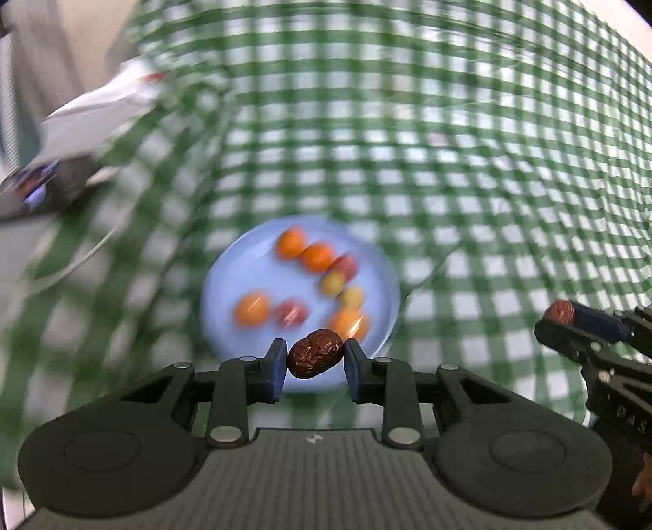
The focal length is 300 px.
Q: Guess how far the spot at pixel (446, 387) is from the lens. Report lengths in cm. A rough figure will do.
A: 8 cm
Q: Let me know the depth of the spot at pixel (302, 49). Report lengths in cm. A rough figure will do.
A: 44 cm
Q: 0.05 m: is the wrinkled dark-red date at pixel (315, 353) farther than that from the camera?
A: yes
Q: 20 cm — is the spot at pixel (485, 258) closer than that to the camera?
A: no
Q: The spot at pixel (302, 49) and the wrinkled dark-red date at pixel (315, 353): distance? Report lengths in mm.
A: 528 mm
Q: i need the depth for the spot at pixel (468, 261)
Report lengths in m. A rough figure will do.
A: 0.36 m
